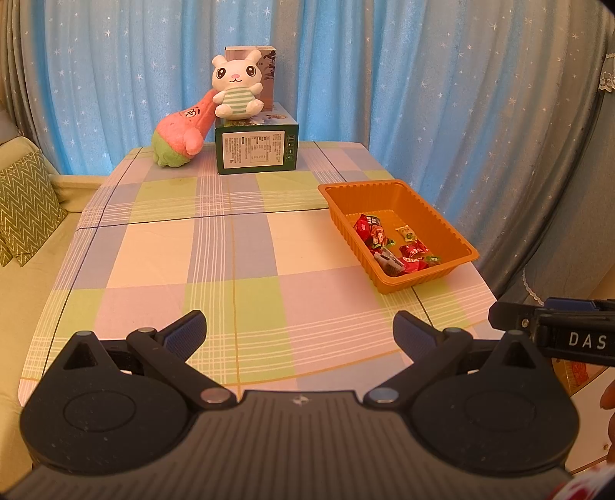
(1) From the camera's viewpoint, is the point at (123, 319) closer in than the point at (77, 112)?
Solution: yes
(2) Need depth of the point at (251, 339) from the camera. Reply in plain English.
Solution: The point at (251, 339) sits 36.2 cm from the camera.
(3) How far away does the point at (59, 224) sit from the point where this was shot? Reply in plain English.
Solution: Along the camera's viewing axis, the point at (59, 224) is 97.3 cm out.
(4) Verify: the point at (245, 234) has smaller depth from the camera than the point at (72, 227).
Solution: yes
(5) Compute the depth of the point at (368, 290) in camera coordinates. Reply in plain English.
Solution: The depth at the point at (368, 290) is 44.5 cm.
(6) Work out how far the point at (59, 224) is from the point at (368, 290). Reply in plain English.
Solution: Taking depth into account, the point at (59, 224) and the point at (368, 290) are 132.8 cm apart.
